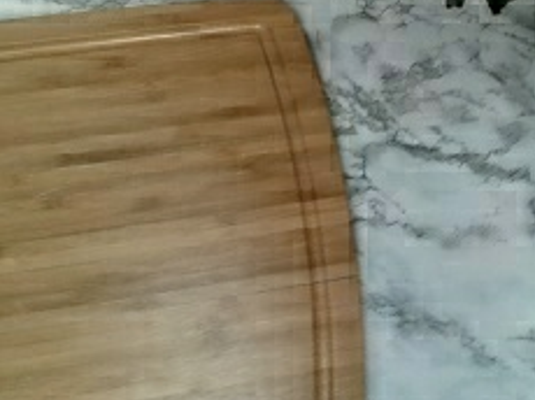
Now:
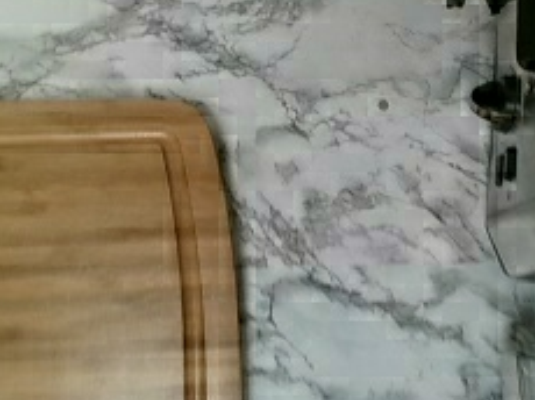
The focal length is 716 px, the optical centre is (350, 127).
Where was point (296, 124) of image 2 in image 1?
[366, 11]
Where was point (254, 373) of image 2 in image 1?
[356, 220]
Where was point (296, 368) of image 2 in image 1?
[391, 214]
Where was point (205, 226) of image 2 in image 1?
[304, 100]
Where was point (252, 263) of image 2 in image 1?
[343, 132]
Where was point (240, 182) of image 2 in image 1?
[324, 65]
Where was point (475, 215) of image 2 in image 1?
[531, 75]
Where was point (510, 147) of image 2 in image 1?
out of view
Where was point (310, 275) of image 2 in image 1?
[394, 137]
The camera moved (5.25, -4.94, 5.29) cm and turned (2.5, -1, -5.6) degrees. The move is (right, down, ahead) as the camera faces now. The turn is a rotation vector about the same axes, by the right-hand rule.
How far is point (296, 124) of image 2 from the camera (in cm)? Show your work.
In image 1: (366, 11)
Lens distortion: small
With the camera's turn undone = (366, 11) rotated by (-2.5, 1, 5.6) degrees = (388, 45)
Disparity in x = 388 - 296 = 92 px
Pixels from centre = 388 - 350 = 38 px
Depth = (focal length * move right - pixels from centre * move ahead) / disparity = (716 * 5.25 - 38 * 5.29) / 92 = (3759 - 201.02) / 92 = 3557.98 / 92 = 38.7 cm
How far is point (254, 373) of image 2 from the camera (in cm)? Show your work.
In image 1: (356, 220)
Lens distortion: small
With the camera's turn undone = (356, 220) rotated by (-2.5, 1, 5.6) degrees = (358, 253)
Disparity in y = 253 - 373 = -120 px
Pixels from centre = 253 - 127 = 126 px
Depth = (focal length * move down - pixels from centre * move ahead) / disparity = (716 * (-4.94) - 126 * 5.29) / (-120) = (-3537.04 - 666.54) / (-120) = -4203.58 / (-120) = 35.0 cm
